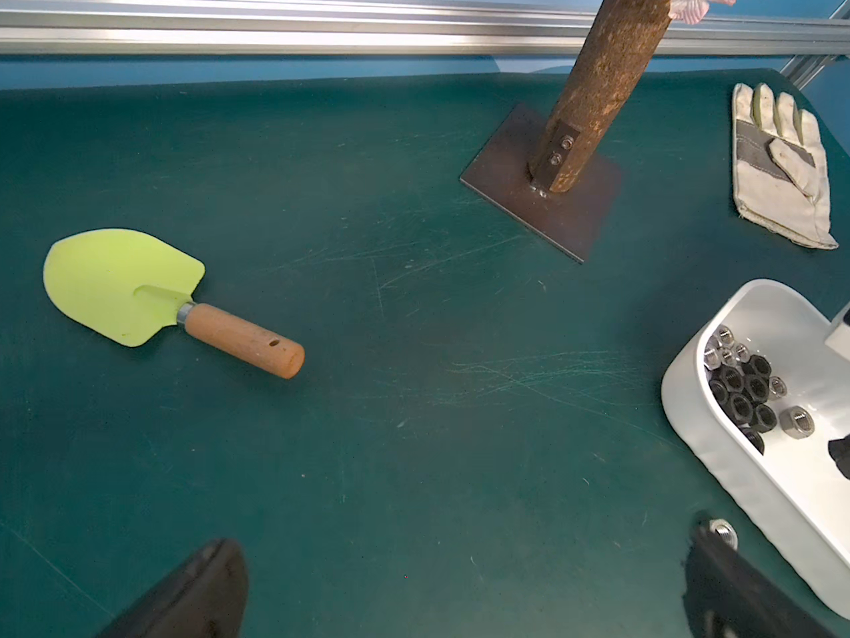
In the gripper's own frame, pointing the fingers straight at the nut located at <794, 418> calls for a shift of 11.6 inches right and 7.5 inches down.
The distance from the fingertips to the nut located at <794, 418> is 16.8 inches.
